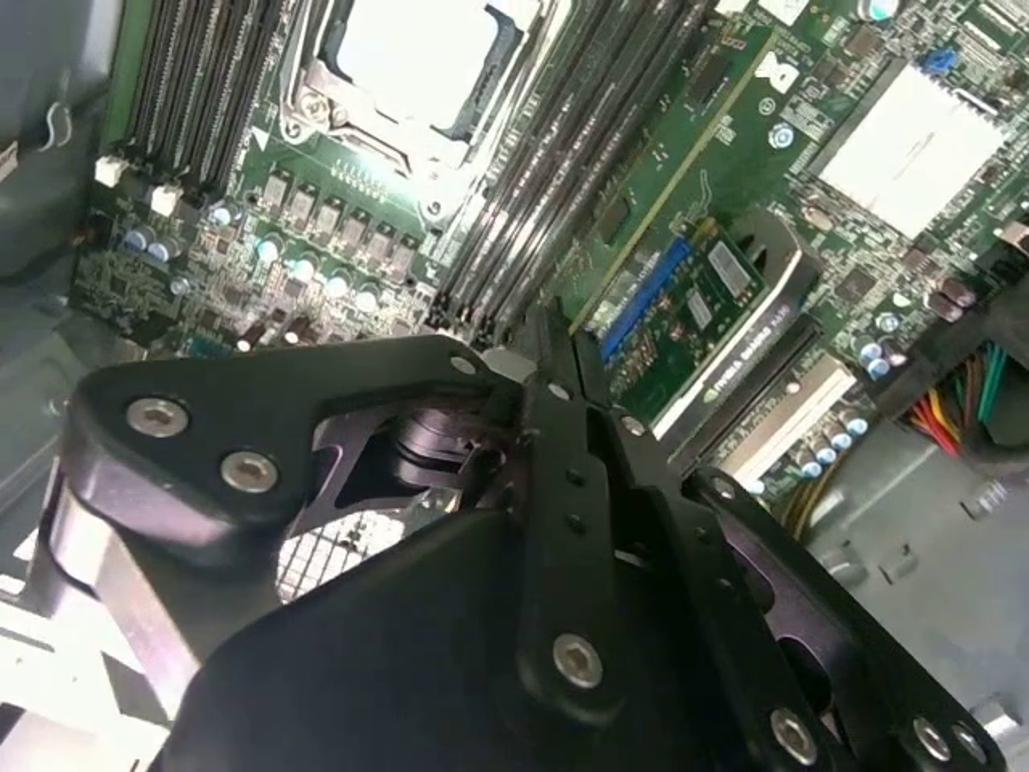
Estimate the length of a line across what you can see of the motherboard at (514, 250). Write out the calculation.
Physical size ≈ 35.6 cm
Opposite edges: (81, 250), (1010, 250)
Apparent size = 1010 − 81 = 929 px
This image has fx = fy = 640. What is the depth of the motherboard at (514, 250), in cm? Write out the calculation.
Depth = focal length × physical size / apparent size = 640 × 35.6 / 929 = 24.5 cm
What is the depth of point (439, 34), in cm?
20.1
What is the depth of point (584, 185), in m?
0.228
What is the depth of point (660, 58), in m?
0.204
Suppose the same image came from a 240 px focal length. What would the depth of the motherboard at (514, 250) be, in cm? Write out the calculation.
Depth = focal length × physical size / apparent size = 240 × 35.6 / 929 = 9.2 cm
